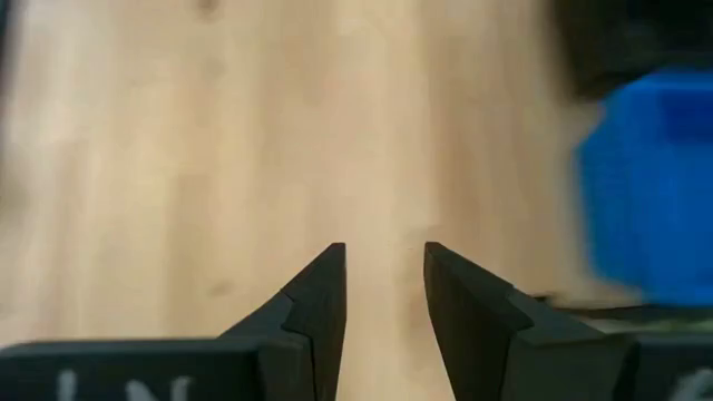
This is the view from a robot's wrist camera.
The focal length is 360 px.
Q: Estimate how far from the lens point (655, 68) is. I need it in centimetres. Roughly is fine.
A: 41 cm
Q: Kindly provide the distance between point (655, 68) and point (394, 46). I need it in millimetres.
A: 303 mm
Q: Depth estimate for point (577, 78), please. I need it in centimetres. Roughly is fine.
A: 44 cm
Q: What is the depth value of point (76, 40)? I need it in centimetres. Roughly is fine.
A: 42 cm
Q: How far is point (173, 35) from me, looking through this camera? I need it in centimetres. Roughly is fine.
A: 43 cm
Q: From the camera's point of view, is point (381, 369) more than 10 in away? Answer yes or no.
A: yes
